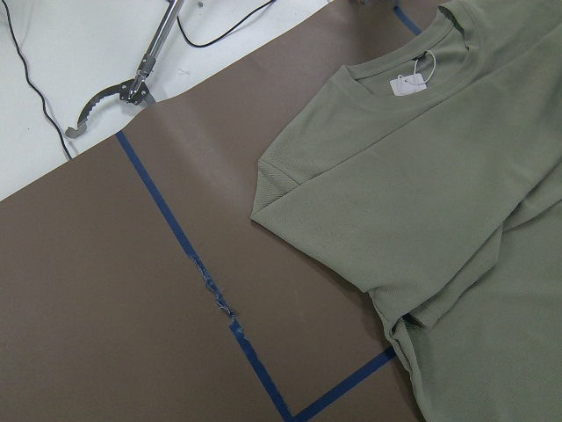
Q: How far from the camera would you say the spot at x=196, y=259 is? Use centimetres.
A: 45.7
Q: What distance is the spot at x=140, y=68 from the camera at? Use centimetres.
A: 65.3
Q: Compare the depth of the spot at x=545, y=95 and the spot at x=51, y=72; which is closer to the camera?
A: spot at x=545, y=95
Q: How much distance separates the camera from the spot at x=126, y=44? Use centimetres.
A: 71.5
